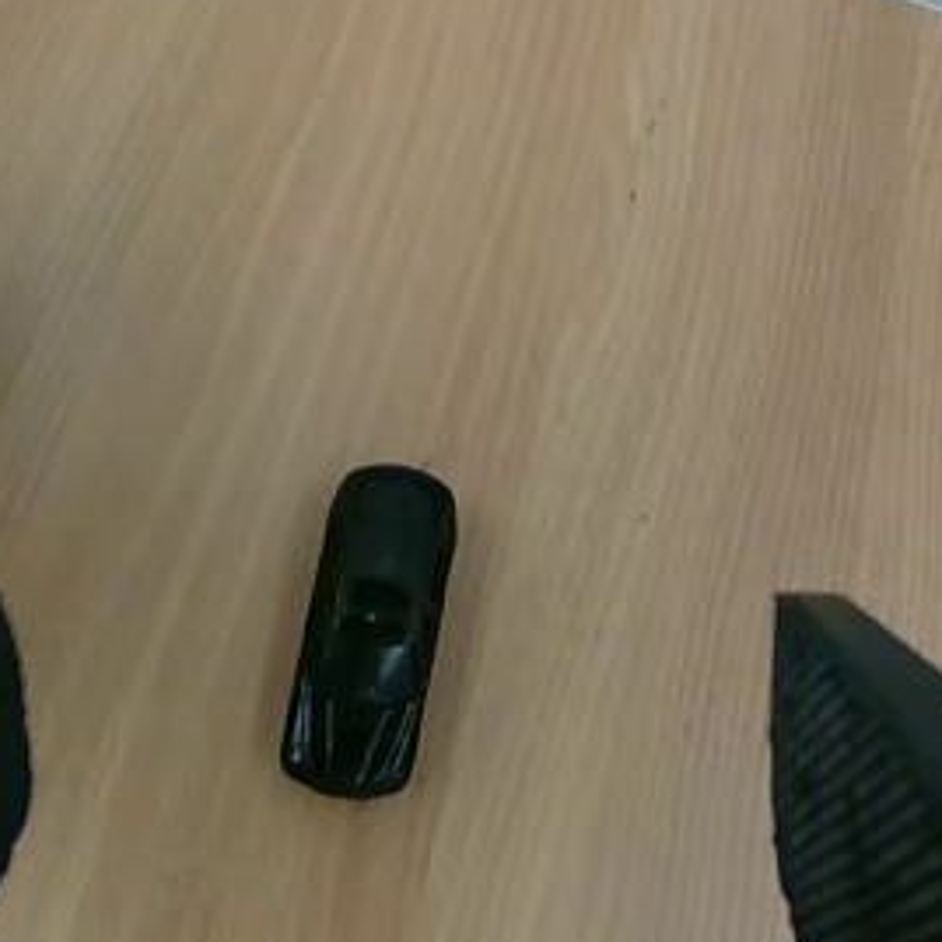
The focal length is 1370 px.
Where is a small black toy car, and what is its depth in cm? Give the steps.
Location: (390, 530)
Endpoints: (339, 796), (405, 467)
Apparent span = √((405 − 339)² + (796 − 467)²) = 336 px
Physical span ≈ 6.9 cm
Distance = focal length × physical span / apparent span = 1370 × 6.9 / 336 = 28.1 cm
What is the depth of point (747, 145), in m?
0.38
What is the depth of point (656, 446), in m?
0.33
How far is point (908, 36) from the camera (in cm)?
40.8
